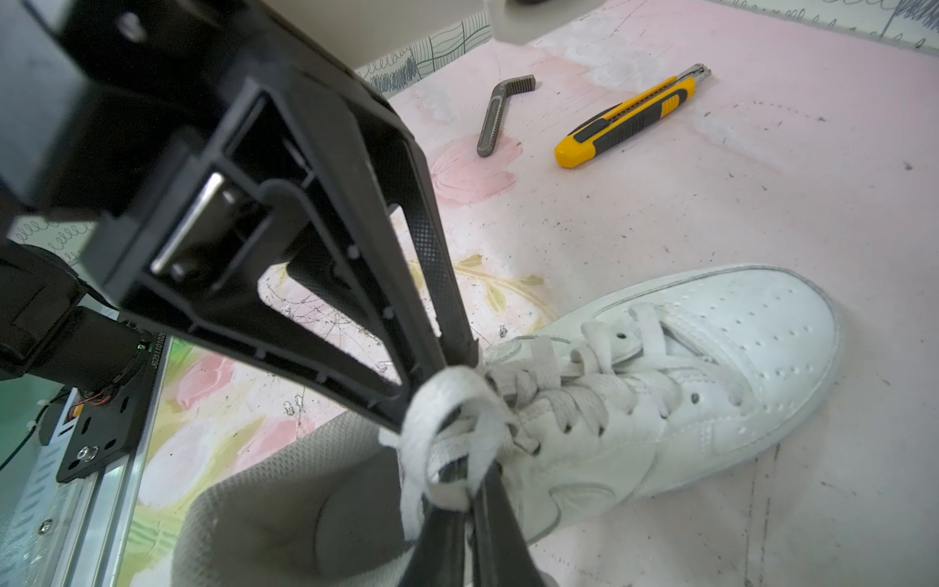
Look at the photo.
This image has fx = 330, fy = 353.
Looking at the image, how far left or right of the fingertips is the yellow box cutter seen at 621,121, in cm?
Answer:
right by 13.7
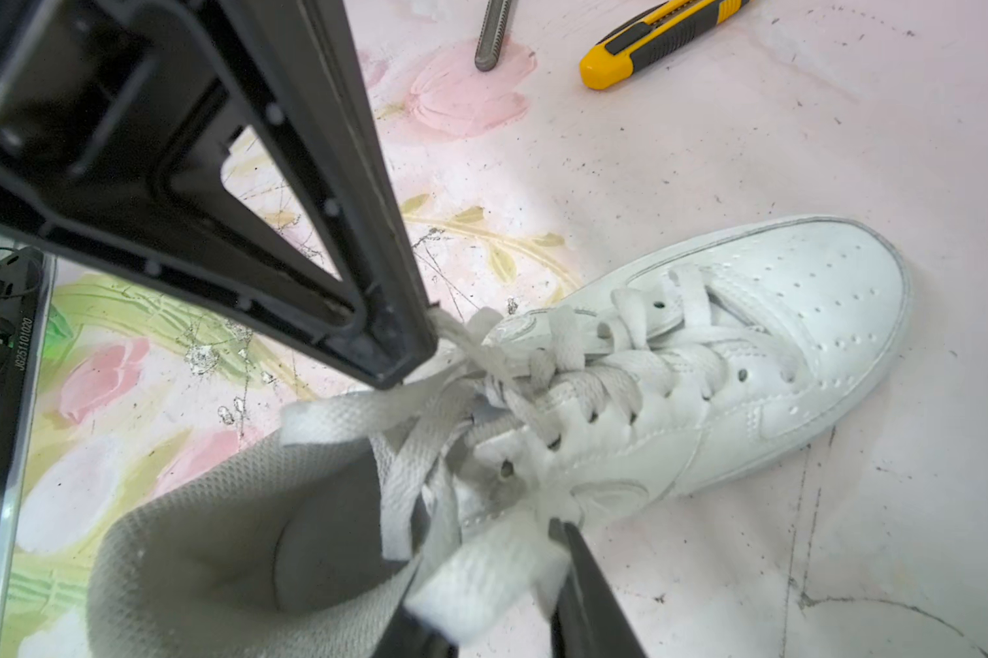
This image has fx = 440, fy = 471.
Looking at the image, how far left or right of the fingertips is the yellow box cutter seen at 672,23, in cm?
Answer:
right by 11.4
